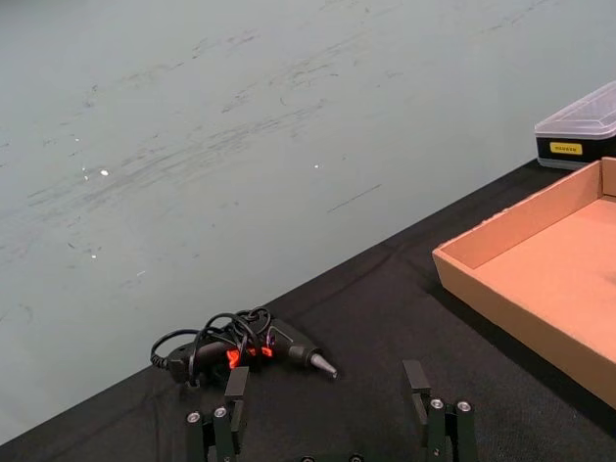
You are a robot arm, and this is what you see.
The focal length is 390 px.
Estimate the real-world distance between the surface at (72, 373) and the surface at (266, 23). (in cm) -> 69.2 cm
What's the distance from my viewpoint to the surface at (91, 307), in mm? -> 667 mm
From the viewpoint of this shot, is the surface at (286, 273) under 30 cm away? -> no
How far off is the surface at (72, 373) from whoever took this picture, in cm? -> 69.5 cm
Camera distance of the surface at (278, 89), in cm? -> 64.2 cm
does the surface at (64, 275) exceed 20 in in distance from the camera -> yes
